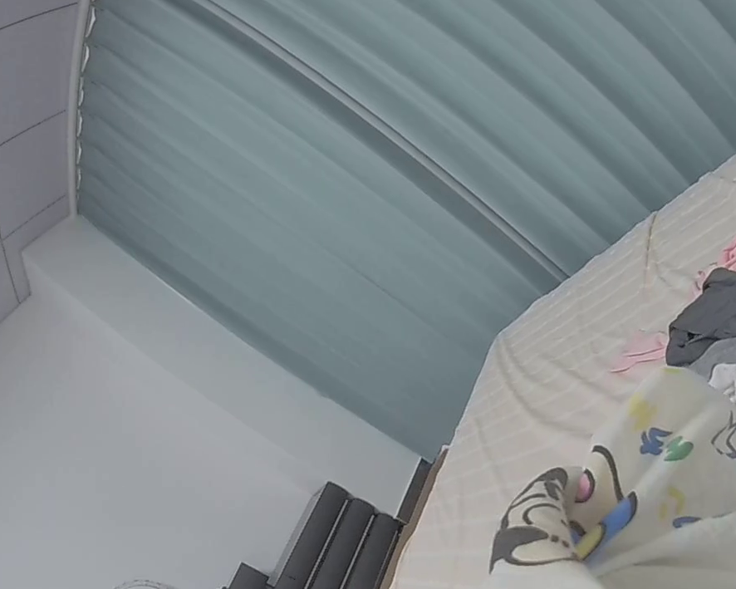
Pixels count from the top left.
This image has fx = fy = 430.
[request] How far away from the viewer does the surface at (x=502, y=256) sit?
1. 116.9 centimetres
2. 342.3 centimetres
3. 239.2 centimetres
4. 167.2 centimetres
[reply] 4. 167.2 centimetres
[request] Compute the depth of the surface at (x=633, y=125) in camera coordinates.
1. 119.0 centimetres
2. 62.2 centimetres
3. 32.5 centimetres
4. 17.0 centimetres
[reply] 1. 119.0 centimetres
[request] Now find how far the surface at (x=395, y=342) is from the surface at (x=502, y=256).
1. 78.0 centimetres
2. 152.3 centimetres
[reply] 1. 78.0 centimetres
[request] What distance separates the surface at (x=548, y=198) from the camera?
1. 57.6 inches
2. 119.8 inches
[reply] 1. 57.6 inches
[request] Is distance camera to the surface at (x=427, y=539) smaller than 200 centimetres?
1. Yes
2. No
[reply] 1. Yes
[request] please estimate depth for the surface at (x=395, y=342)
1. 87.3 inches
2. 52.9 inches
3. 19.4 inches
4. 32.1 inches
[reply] 1. 87.3 inches
